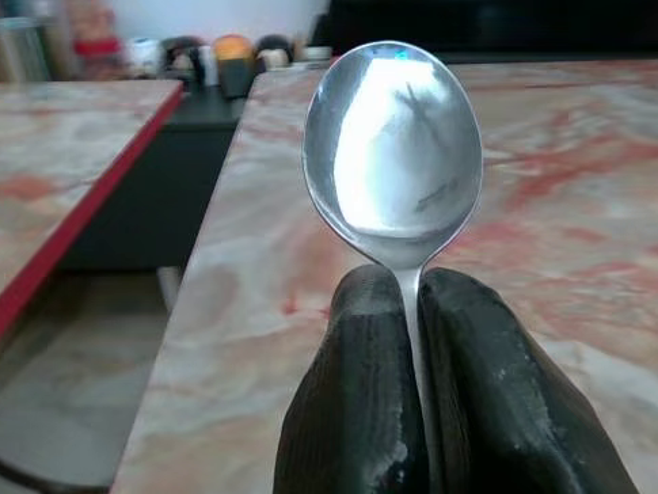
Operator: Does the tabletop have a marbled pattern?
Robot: Yes, it does
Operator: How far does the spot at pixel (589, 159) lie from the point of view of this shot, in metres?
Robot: about 0.424 m
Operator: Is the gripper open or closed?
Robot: Closed on an object
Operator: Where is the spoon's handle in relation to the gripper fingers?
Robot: The spoon's handle is held between the two black gripper fingers.
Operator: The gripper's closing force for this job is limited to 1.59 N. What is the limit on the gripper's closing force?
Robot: The closing force is limited to 1.59 N.
